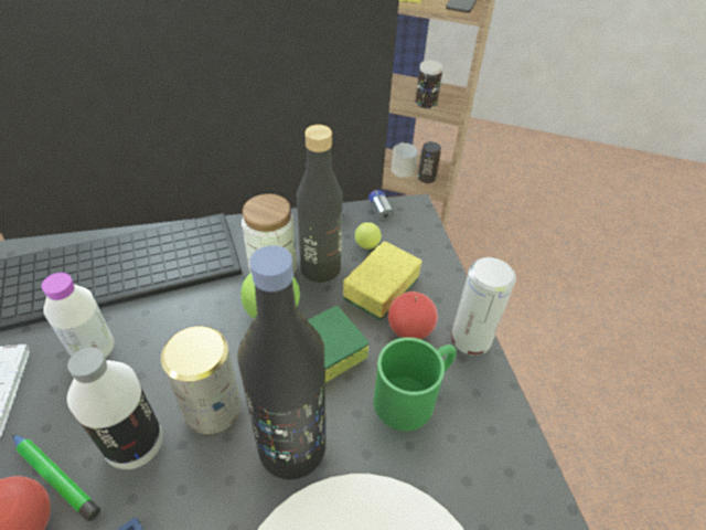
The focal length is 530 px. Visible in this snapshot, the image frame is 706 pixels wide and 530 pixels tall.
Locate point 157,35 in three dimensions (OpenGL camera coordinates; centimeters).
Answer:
(-34.3, 40.1, -92.5)

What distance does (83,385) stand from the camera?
1.578ft

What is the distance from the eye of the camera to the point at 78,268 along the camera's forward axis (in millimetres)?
751

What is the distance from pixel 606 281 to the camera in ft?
6.70

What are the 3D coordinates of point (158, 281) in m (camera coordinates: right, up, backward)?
(-0.271, -0.022, -0.736)

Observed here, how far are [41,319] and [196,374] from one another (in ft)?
1.04

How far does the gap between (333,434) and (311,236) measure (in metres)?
0.25

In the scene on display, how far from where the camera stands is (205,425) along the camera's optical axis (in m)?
0.58

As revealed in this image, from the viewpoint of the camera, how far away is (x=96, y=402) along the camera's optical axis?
1.595ft

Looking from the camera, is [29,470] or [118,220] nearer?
[29,470]

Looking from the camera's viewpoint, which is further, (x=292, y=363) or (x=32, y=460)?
(x=32, y=460)

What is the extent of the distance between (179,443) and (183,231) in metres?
0.34

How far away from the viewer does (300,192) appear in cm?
67.1

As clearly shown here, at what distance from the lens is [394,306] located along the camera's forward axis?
67.9cm

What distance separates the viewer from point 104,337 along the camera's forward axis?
2.145 feet

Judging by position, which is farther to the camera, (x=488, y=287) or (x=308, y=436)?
(x=488, y=287)

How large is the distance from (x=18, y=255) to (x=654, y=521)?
5.334ft

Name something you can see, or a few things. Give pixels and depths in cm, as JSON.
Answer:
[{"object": "bottle", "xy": [75, 316], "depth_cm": 60.2}, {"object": "sponge", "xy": [381, 279], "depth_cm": 72.1}, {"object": "battery", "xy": [381, 205], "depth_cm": 85.1}, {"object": "can", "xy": [482, 305], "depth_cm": 61.3}]
